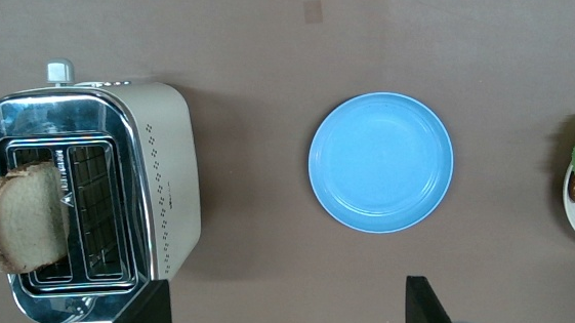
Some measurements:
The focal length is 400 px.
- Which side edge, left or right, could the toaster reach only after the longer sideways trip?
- right
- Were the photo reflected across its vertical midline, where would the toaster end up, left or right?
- right
